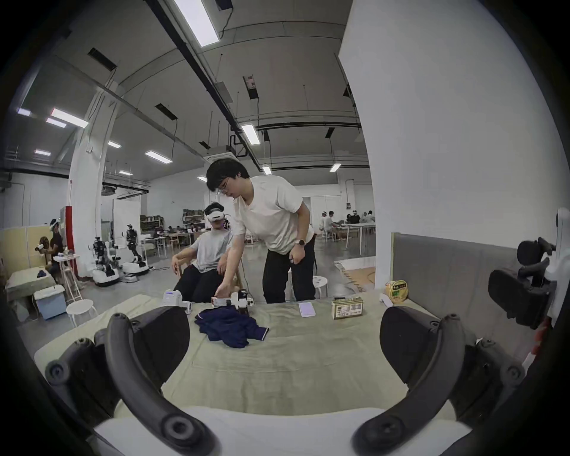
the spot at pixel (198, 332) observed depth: 0.6m
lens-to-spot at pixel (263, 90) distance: 4.3m
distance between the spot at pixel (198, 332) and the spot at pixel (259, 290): 1.9m
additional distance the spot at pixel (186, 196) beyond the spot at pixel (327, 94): 3.9m
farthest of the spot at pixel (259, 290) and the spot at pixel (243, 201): the spot at pixel (259, 290)
